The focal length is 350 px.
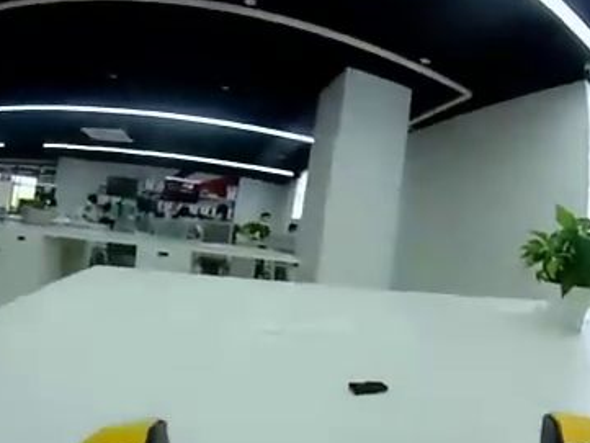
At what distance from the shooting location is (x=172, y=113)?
4.493 metres

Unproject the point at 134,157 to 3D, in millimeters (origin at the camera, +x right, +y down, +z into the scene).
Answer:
(-2761, -1136, 5438)

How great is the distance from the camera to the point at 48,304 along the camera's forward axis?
1.416 feet

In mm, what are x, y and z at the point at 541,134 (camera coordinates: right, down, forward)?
(1953, -774, 2228)

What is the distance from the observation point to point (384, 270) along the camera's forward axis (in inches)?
124.67

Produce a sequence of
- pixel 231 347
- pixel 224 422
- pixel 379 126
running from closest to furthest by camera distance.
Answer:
pixel 224 422, pixel 231 347, pixel 379 126

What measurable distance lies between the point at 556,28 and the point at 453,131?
5.639 feet

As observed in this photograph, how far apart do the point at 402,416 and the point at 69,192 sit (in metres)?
6.550

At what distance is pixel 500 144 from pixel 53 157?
679.7cm

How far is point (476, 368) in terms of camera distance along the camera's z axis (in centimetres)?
40.1

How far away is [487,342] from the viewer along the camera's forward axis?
536mm

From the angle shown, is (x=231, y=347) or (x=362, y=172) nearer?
(x=231, y=347)

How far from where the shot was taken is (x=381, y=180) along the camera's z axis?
123.94 inches

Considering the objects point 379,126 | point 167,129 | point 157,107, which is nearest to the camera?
point 379,126

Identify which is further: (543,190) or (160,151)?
(160,151)

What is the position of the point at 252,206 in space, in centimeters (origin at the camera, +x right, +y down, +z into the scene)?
(-66.5, -23.3, 539.0)

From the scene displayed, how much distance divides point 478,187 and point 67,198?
624.1cm

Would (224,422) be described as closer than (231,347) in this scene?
Yes

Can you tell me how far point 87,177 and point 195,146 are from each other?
209.0 cm

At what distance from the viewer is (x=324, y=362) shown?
40.2cm

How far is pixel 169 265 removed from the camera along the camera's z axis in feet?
7.976

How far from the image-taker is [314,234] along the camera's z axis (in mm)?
3135

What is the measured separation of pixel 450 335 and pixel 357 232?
8.276 ft
